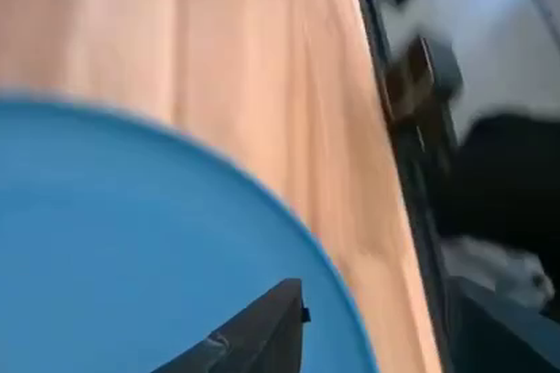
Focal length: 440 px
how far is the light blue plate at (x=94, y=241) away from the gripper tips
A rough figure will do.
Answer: Distance is 0.13 m.
